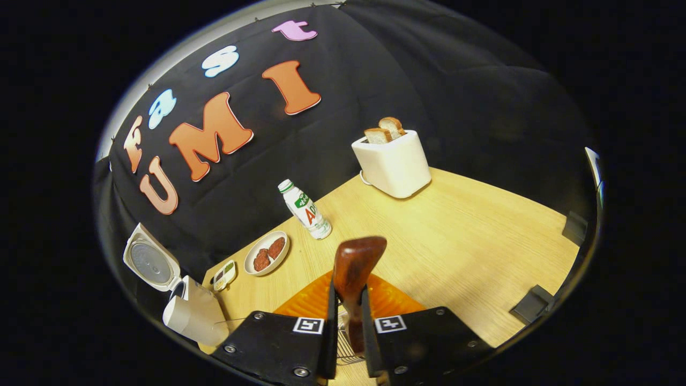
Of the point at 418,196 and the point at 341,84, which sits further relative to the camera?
the point at 341,84

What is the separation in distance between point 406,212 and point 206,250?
102.9 cm

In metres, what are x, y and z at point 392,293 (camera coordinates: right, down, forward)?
(0.031, 0.072, 0.092)

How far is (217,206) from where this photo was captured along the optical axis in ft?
2.055

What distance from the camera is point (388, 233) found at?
341mm

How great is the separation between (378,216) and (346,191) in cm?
23.1

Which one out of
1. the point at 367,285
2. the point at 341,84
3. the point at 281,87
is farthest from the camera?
the point at 341,84

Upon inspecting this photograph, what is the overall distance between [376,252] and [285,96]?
0.729 meters

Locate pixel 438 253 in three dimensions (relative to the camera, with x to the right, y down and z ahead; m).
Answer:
(0.153, 0.106, 0.236)

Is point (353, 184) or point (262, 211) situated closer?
point (353, 184)

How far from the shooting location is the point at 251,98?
0.504 meters

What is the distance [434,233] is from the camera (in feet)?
0.908

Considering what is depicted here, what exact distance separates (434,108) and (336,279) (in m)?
0.847

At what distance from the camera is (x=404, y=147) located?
1.080 ft

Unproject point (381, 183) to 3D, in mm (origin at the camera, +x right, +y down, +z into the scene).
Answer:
(96, -39, 447)

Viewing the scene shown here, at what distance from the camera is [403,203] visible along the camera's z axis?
397mm

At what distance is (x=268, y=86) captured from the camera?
0.505 m

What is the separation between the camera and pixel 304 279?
340mm

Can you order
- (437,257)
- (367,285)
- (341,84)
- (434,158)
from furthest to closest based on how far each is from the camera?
1. (434,158)
2. (341,84)
3. (437,257)
4. (367,285)

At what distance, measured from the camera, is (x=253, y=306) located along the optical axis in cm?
31.1

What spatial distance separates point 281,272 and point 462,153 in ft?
2.925

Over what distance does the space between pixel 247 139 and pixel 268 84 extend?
10.99 inches

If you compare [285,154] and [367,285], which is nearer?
[367,285]
